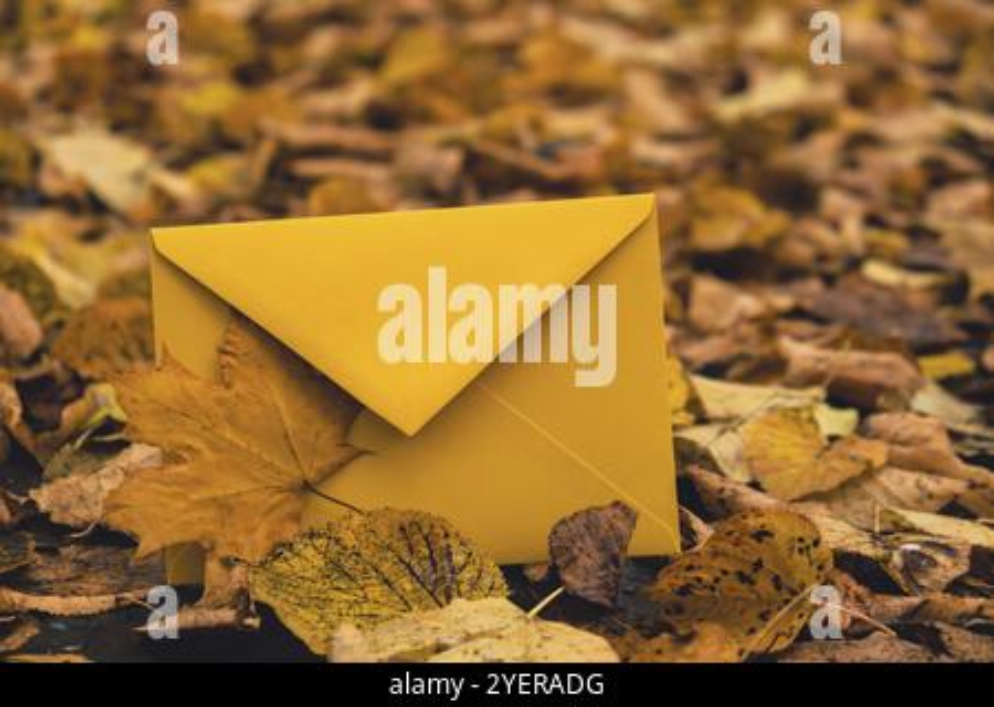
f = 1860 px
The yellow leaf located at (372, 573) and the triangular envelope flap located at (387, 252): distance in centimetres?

Close to 10.0 cm.

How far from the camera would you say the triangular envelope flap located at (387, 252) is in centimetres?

It's 57.3 cm away.

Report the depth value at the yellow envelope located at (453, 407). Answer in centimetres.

Its depth is about 58.0 cm.

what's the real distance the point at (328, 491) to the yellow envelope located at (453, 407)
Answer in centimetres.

The distance is about 4.7 cm.

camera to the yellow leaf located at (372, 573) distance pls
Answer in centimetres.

I'd estimate 54.5 cm.

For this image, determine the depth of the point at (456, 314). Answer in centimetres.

Close to 57.0 cm.

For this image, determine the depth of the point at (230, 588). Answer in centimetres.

Roughly 56.2 cm from the viewpoint.

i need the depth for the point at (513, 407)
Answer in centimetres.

It's roughly 58.1 cm from the lens.

